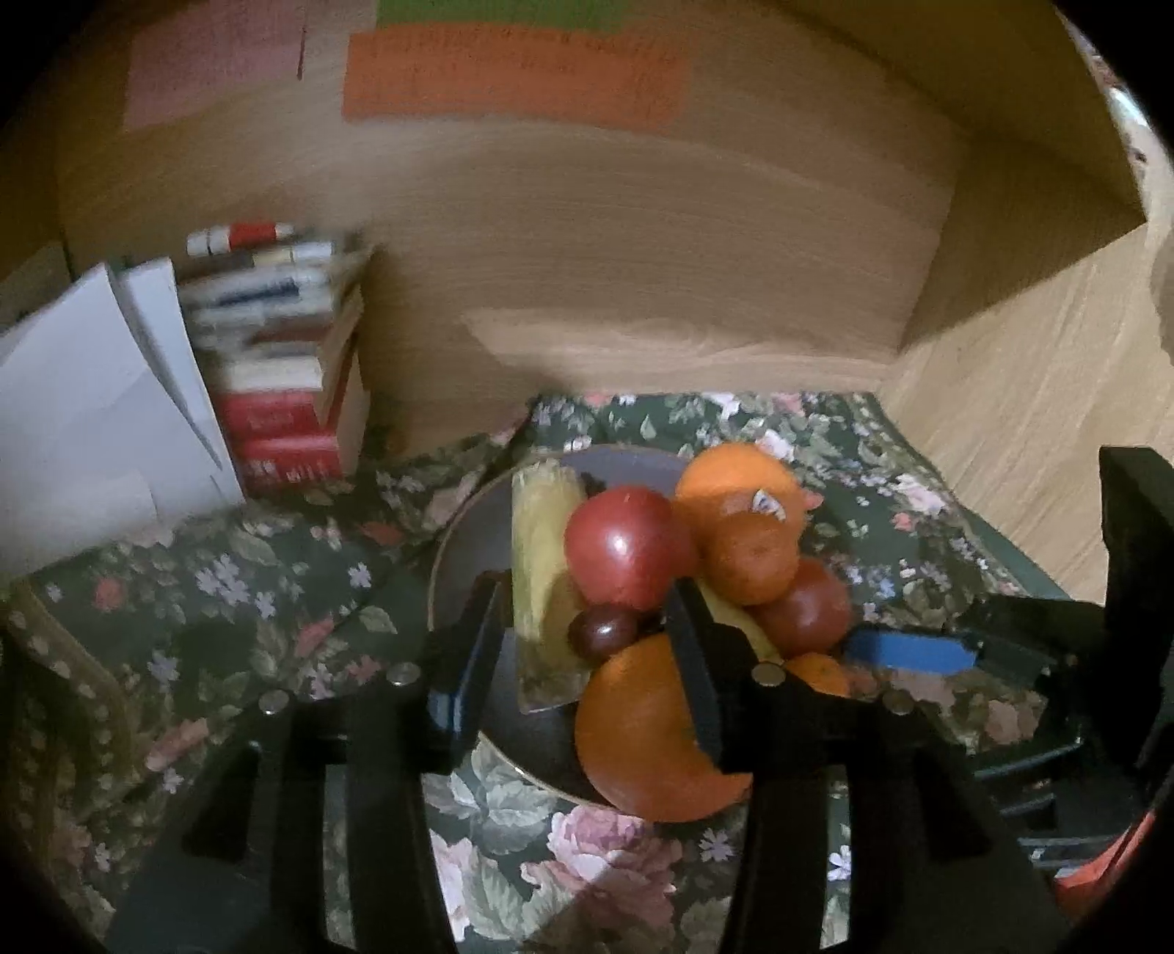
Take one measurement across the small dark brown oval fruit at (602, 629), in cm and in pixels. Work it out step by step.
Physical size ≈ 2.3 cm
Opposite edges: (572, 649), (633, 610)
Size in pixels = √((633 − 572)² + (649 − 610)²) = 72 px
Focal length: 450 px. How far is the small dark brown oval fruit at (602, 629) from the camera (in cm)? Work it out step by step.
Depth = focal length × physical size ÷ size in pixels = 450 × 2.3 ÷ 72 = 14.4 cm
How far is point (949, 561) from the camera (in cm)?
25.6
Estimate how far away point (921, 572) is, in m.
0.246
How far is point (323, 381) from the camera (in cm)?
19.0
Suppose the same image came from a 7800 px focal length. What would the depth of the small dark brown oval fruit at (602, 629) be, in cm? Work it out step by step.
Depth = focal length × physical size ÷ size in pixels = 7800 × 2.3 ÷ 72 = 249.2 cm
